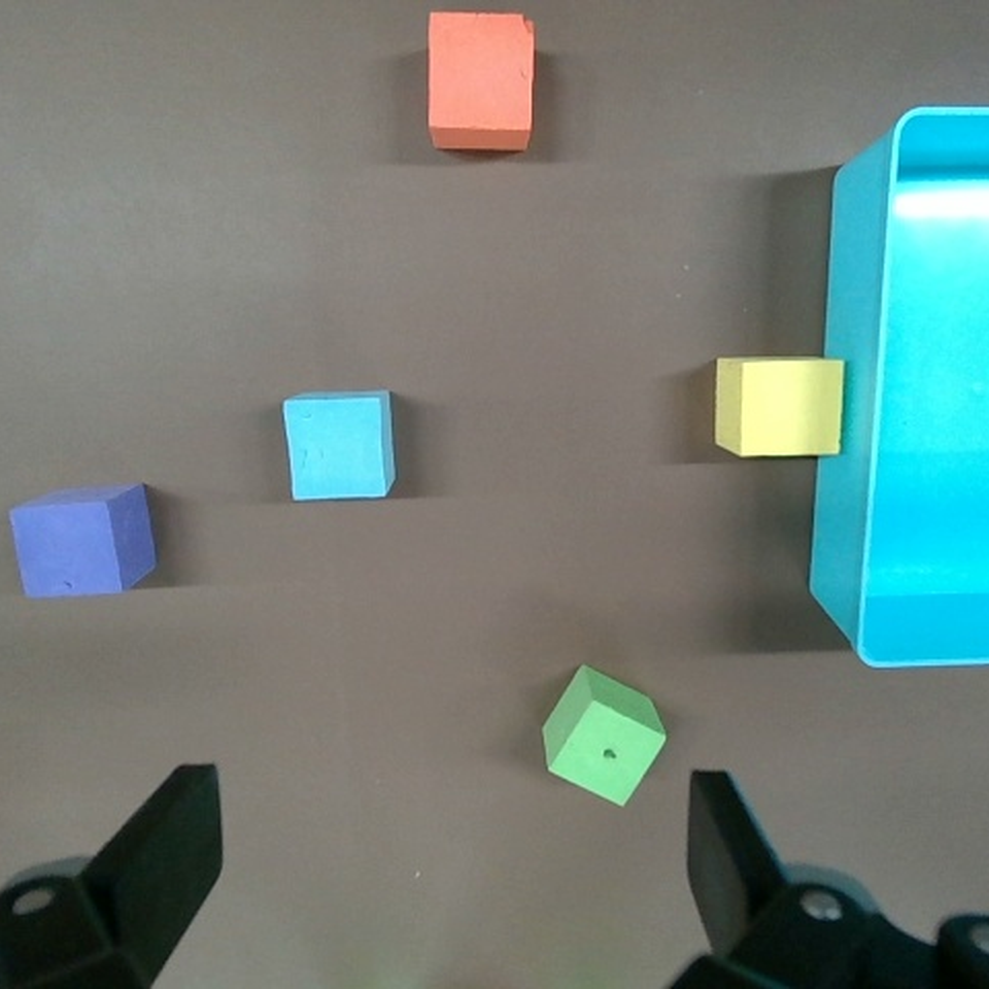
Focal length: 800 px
1. To move the view from the orange block at pixel column 483, row 52 over to the blue block at pixel column 81, row 536, should the camera pan right or left?
Left
2. Switching this landscape shot to portrait by rotating it 90 degrees to the right, is the orange block at pixel column 483, row 52 above or below the blue block at pixel column 81, row 536?
Below
3. When handing tools across in bottom-to-top image order, which of the blue block at pixel column 81, row 536 or the orange block at pixel column 483, row 52 passes over last?
The orange block
